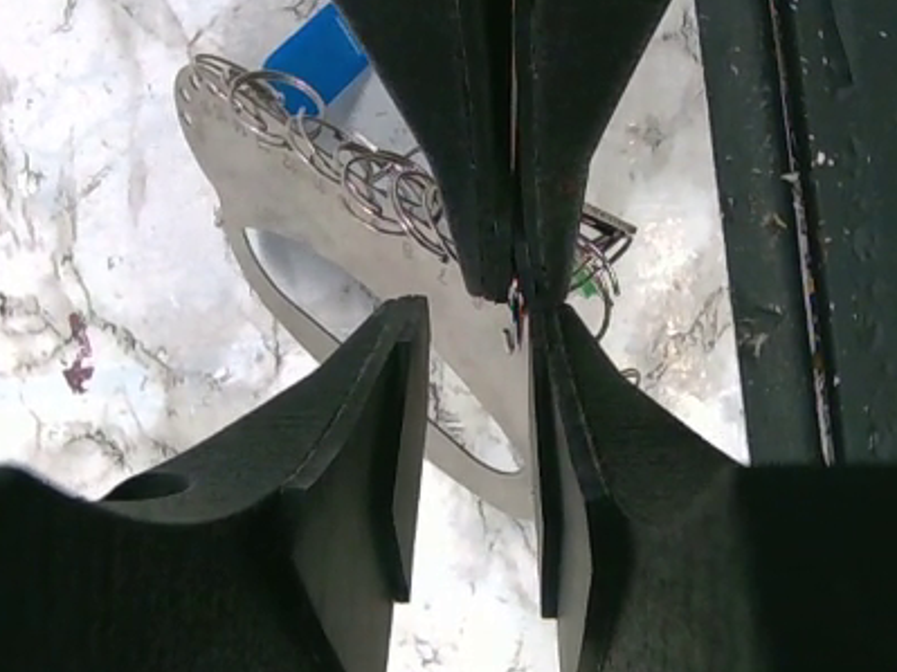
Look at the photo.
Suppose the picture is spun 180°: on which side of the black base rail near (871, 221) does the oval cutout near (300, 268) land, right or left?
=> right
Which side of the black base rail near (871, 221) is its near side to the gripper, right or left, as the camera sees it?
=> left
